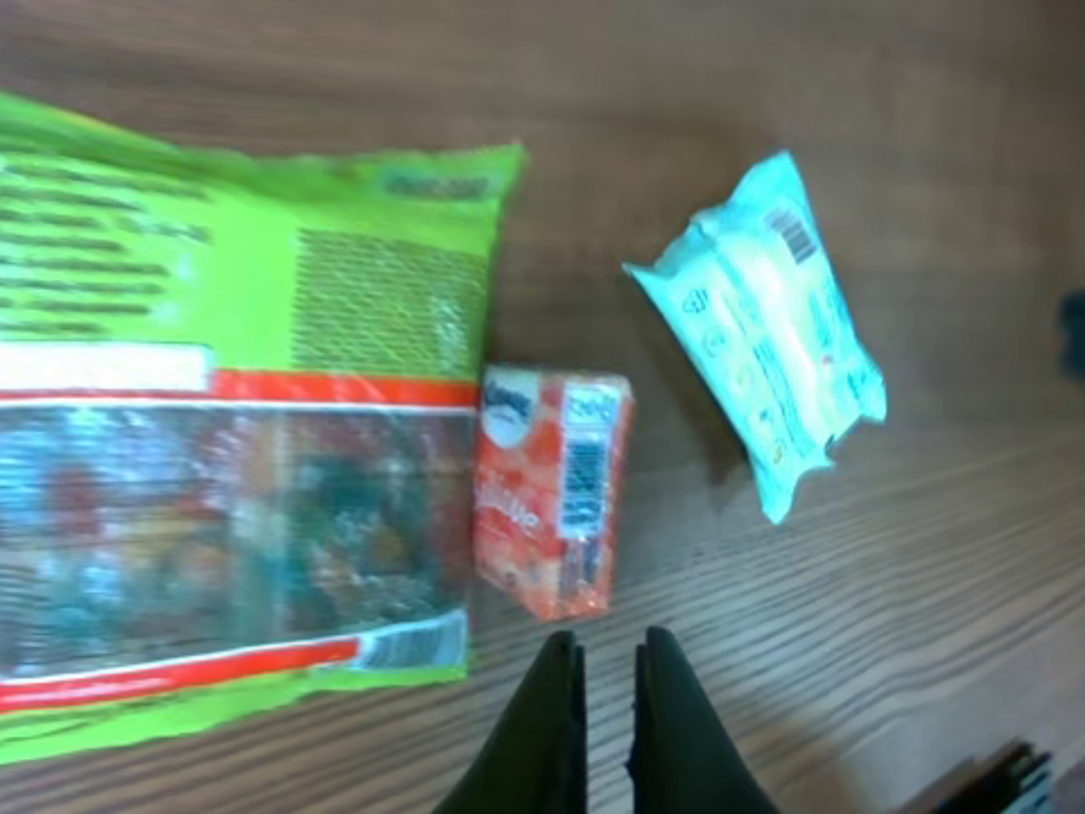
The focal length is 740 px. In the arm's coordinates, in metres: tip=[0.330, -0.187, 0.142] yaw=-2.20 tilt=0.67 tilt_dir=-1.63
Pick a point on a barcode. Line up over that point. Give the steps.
Barcode: at (584, 462)
Spot straight below the gripper: (344, 479)
Error right in the picture ≈ 0.060 m
Error up in the picture ≈ 0.004 m
Picture right, in the arm's axes = (cos(yaw), sin(yaw)) = (cos(-2.20), sin(-2.20)) = (-0.589, -0.808)
Picture up, in the arm's axes = (-sin(yaw), cos(yaw)) = (0.808, -0.589)
Move = error right * picture right + error up * picture up = 0.060 * (-0.589, -0.808) + 0.004 * (0.808, -0.589) = (-0.032, -0.051) m
Goal = tip + move = (0.330, -0.187) + (-0.032, -0.051) = (0.298, -0.238) m
Distance to move = sqrt((-0.032)^2 + (-0.051)^2) = 0.060 m
Already lined up (within 0.02 m)? 0.060 >= 0.02, so no
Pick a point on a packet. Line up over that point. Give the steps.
Packet: at (740, 286)
Spot straight below the gripper: (344, 479)
Error right in the picture ≈ 0.142 m
Error up in the picture ≈ 0.059 m
Picture right, in the arm's axes = (cos(yaw), sin(yaw)) = (cos(-2.20), sin(-2.20)) = (-0.589, -0.808)
Picture up, in the arm's axes = (-sin(yaw), cos(yaw)) = (0.808, -0.589)
Move = error right * picture right + error up * picture up = 0.142 * (-0.589, -0.808) + 0.059 * (0.808, -0.589) = (-0.036, -0.149) m
Goal = tip + move = (0.330, -0.187) + (-0.036, -0.149) = (0.294, -0.336) m
Distance to move = sqrt((-0.036)^2 + (-0.149)^2) = 0.153 m
Already lined up (within 0.02 m)? 0.153 >= 0.02, so no
